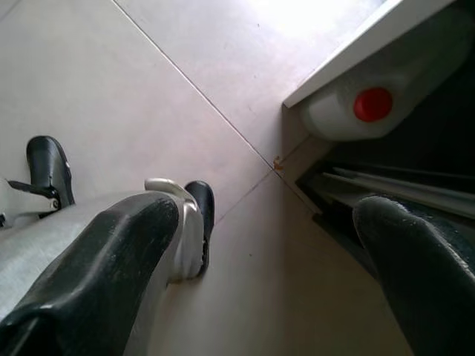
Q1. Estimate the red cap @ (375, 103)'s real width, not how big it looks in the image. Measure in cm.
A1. ~4.7 centimetres.

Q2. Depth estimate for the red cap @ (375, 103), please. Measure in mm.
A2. ~373 millimetres.

